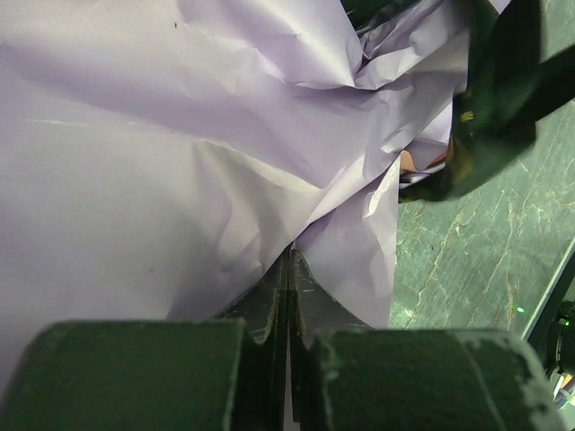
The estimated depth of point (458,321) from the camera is 25 cm.
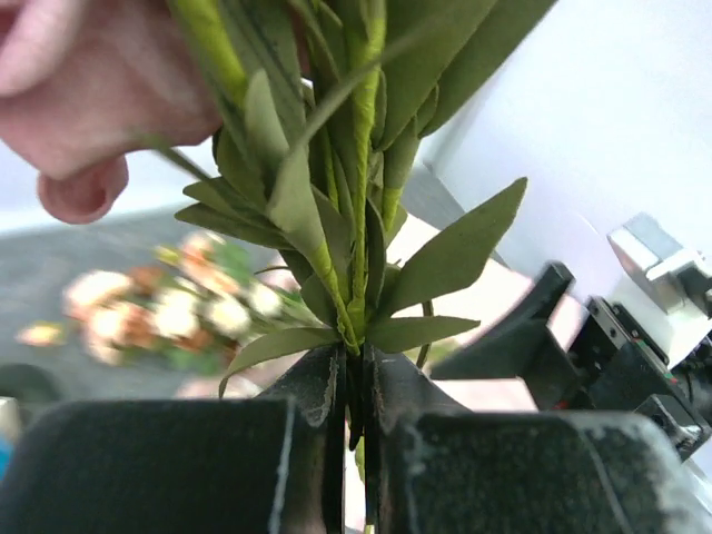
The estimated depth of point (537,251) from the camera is 91 cm.
